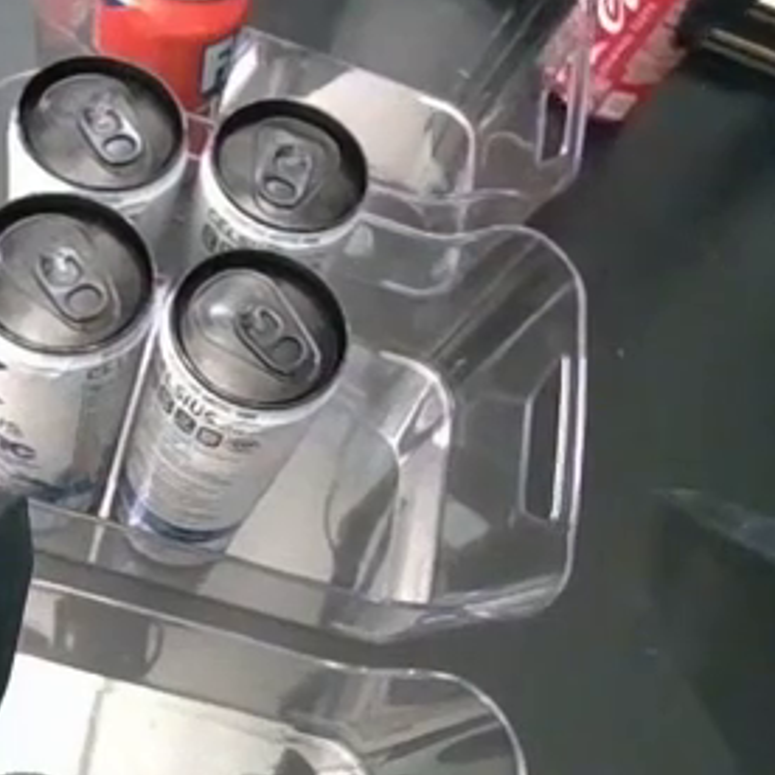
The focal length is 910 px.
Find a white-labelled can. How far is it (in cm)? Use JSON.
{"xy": [94, 119], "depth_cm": 28.8}
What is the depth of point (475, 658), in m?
0.41
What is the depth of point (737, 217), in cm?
57.3
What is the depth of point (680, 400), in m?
0.50
